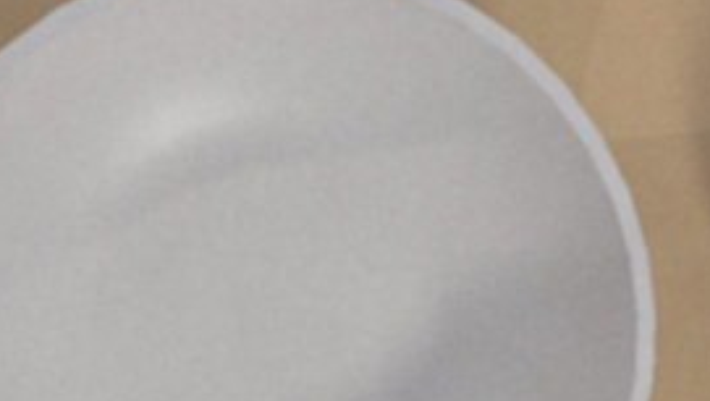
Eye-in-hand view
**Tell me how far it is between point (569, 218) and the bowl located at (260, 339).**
Around 5.9 cm.

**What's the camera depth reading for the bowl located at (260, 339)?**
Around 16.6 cm.

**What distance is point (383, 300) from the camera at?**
Around 16.9 cm.

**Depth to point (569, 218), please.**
Around 15.9 cm.

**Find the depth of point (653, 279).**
Around 18.3 cm.

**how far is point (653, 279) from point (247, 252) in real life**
Around 8.1 cm.

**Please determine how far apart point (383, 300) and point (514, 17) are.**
Around 6.0 cm.

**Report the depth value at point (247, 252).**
Around 16.6 cm.

